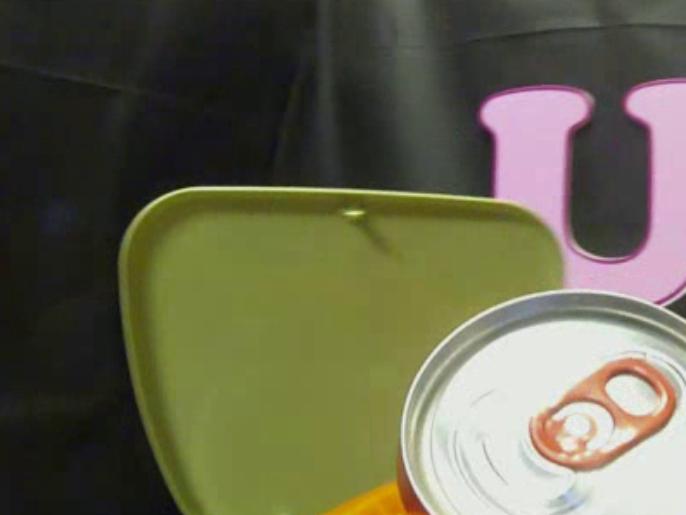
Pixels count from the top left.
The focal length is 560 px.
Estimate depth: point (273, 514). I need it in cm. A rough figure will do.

Roughly 23 cm.

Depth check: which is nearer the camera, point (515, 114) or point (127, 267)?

Point (127, 267).

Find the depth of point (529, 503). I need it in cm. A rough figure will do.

Roughly 9 cm.

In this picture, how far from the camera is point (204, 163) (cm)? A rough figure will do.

Roughly 69 cm.

